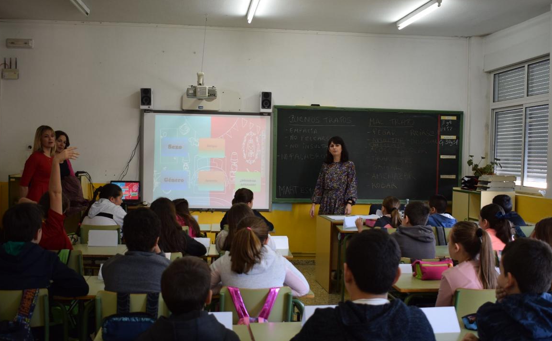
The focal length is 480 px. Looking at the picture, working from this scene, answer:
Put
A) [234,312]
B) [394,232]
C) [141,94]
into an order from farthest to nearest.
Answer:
[141,94], [394,232], [234,312]

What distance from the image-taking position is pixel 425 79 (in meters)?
6.73

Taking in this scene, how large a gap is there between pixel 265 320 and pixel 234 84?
453 centimetres

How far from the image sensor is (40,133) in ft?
15.5

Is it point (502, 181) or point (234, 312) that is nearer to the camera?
point (234, 312)

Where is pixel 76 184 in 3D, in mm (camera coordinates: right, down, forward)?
(-2321, 167, 5572)

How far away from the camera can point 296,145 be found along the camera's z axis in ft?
21.3

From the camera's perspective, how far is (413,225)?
146 inches

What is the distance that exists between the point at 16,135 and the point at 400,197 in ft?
16.9

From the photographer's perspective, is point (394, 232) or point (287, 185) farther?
point (287, 185)

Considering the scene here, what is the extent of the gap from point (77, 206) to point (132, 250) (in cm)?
361

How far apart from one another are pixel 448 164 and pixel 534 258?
5271 millimetres

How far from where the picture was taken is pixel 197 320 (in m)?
1.43

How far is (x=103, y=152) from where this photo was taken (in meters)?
6.23

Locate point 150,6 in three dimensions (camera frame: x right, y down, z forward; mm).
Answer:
(-1452, -1895, 5574)

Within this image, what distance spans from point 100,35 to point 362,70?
3.51m

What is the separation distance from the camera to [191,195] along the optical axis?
20.8 feet

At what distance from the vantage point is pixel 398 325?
135cm

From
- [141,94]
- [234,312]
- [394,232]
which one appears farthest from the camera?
[141,94]

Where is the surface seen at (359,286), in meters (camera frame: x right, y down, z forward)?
(0.25, 0.35, 1.46)

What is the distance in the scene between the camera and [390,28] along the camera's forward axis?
639 cm

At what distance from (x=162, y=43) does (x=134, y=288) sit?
4.70 metres
